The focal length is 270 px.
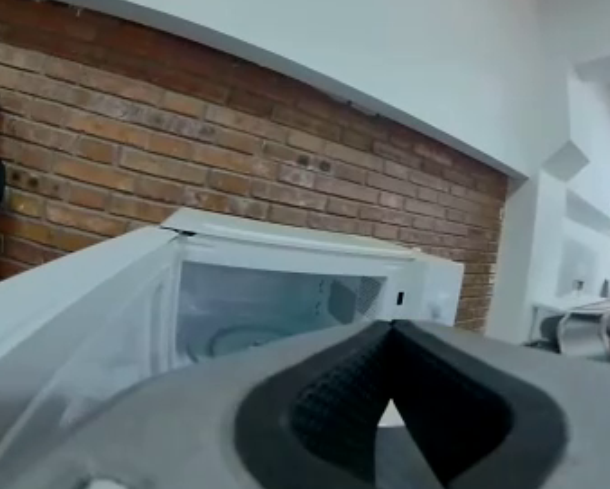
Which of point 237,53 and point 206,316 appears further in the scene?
point 237,53

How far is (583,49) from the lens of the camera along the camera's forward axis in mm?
730

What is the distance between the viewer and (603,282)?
2.010 metres

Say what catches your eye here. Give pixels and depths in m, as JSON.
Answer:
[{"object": "microwave", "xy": [287, 296], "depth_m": 0.655}]

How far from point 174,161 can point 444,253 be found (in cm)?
106.5

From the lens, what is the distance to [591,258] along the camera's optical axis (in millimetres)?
1734

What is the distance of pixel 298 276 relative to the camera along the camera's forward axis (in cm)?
65.4

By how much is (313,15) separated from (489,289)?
148.3 centimetres

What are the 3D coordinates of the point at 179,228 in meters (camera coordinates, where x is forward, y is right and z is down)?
(0.310, -0.139, -0.015)

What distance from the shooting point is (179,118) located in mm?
714

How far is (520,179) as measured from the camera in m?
1.101

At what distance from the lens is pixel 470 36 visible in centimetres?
79.7

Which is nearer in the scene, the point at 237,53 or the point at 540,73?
the point at 237,53

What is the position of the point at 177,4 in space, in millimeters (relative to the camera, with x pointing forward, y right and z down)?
(528, -362, -556)

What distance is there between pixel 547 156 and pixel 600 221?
5.444 ft

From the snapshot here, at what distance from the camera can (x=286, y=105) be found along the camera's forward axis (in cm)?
79.1

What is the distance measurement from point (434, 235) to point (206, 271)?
2.871 feet

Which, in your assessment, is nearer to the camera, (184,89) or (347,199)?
(184,89)
